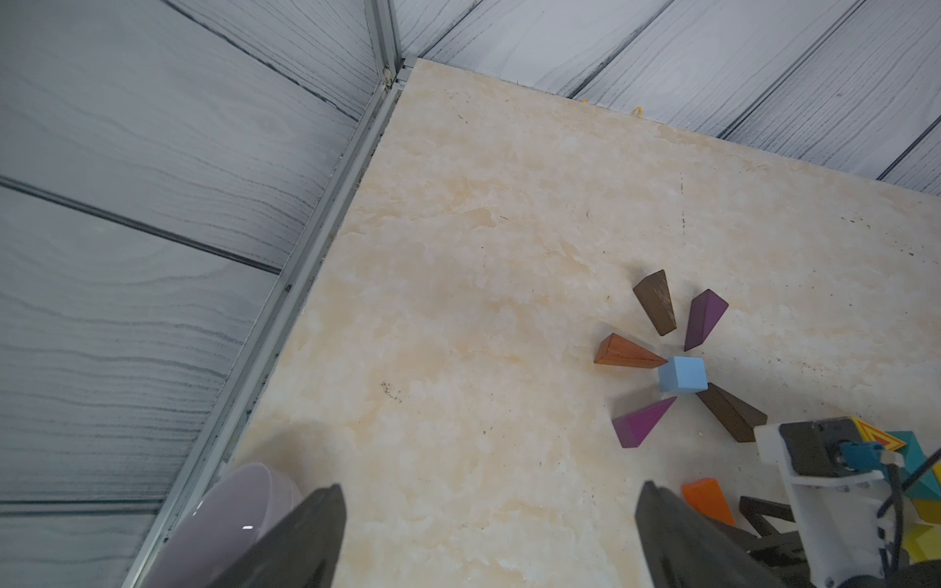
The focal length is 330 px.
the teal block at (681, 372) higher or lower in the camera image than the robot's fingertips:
Higher.
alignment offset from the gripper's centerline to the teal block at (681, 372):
Right: 19.4 cm, down: 10.6 cm.
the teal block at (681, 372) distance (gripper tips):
29.8 cm.
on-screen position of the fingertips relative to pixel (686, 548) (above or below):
Above.
